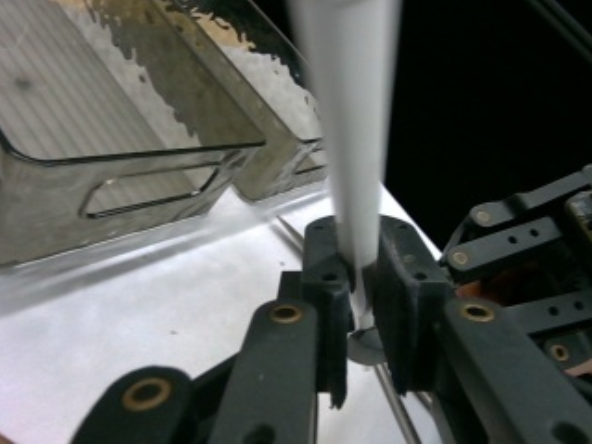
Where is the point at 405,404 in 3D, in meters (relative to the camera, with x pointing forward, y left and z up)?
(0.309, -0.086, -0.143)

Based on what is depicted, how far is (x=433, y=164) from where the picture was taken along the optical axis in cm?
106.4

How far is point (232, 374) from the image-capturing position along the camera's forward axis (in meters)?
0.057

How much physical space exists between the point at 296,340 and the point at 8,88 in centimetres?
29.3

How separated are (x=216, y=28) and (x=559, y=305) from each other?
487 millimetres

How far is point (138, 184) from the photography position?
0.281 m

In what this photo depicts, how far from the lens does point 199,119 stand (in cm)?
29.9

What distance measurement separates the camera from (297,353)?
0.198 feet

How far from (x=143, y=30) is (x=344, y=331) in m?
0.313

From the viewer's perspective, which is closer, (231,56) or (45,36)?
(45,36)

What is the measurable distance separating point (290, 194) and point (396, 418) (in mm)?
218

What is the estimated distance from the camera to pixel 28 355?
0.184 m

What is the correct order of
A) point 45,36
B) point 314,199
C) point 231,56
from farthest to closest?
1. point 231,56
2. point 314,199
3. point 45,36

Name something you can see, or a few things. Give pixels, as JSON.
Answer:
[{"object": "white chopstick", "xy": [351, 138]}]

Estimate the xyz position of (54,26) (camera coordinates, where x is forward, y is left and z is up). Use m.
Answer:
(0.336, 0.194, 0.157)

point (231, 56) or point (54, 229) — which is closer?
point (54, 229)

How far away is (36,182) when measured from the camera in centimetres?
16.2

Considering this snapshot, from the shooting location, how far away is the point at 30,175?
0.157m
